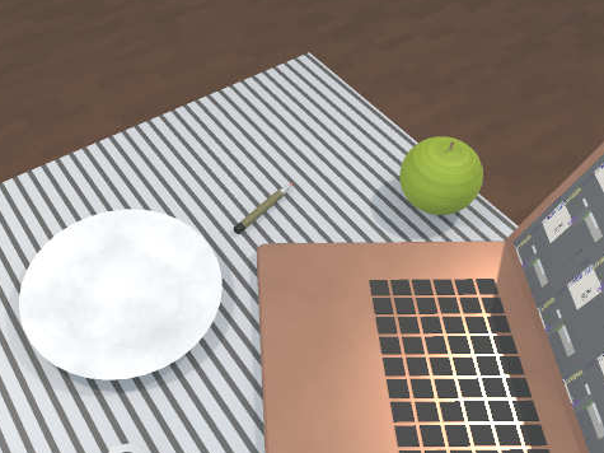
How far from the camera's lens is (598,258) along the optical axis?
1.727ft

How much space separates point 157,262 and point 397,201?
24.9 cm

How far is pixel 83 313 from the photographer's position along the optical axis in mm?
554

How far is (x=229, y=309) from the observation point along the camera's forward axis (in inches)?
22.61

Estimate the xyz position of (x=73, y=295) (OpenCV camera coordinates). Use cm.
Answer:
(-20.5, 6.2, 56.4)

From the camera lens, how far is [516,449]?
0.507 metres

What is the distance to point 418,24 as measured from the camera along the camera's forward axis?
2.160 m

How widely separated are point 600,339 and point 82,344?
40.4 centimetres

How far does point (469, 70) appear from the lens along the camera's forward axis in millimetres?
2025

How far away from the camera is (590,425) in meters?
0.506

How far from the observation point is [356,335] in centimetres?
55.7

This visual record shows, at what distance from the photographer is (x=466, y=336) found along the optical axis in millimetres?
564

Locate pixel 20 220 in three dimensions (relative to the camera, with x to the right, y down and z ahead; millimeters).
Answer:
(-277, -6, 616)

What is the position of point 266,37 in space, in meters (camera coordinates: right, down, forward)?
(-0.116, -0.602, 2.066)
